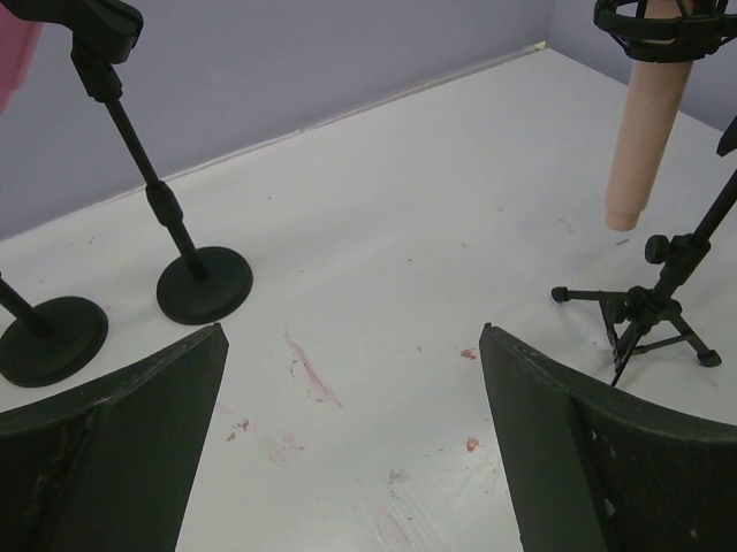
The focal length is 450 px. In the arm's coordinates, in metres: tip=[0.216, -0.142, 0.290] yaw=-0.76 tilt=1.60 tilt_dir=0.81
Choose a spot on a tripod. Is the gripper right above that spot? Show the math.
Tripod: at (643, 307)
Where the gripper would land: (385, 535)
Offset right in the picture ~ 0.226 m
Offset up in the picture ~ 0.150 m
Picture right, in the arm's axes = (cos(yaw), sin(yaw)) = (cos(-0.76), sin(-0.76)) = (0.725, -0.689)
Picture up, in the arm's axes = (-sin(yaw), cos(yaw)) = (0.689, 0.725)
Move = offset right * picture right + offset up * picture up = 0.226 * (0.725, -0.689) + 0.150 * (0.689, 0.725) = (0.267, -0.047) m
Goal = tip + move = (0.216, -0.142) + (0.267, -0.047) = (0.483, -0.189) m
Length of the move = sqrt(0.267**2 + (-0.047)**2) = 0.271 m
Lined up (within 0.02 m)? 0.271 >= 0.02, so no
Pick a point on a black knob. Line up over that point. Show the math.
Black knob: at (659, 244)
Where the gripper would land: (385, 535)
Offset right in the picture ~ 0.210 m
Offset up in the picture ~ 0.150 m
Picture right, in the arm's axes = (cos(yaw), sin(yaw)) = (cos(-0.76), sin(-0.76)) = (0.725, -0.689)
Picture up, in the arm's axes = (-sin(yaw), cos(yaw)) = (0.689, 0.725)
Move = offset right * picture right + offset up * picture up = 0.210 * (0.725, -0.689) + 0.150 * (0.689, 0.725) = (0.256, -0.036) m
Goal = tip + move = (0.216, -0.142) + (0.256, -0.036) = (0.472, -0.178) m
Length of the move = sqrt(0.256**2 + (-0.036)**2) = 0.259 m
Lined up already (within 0.02 m)? 0.259 >= 0.02, so no
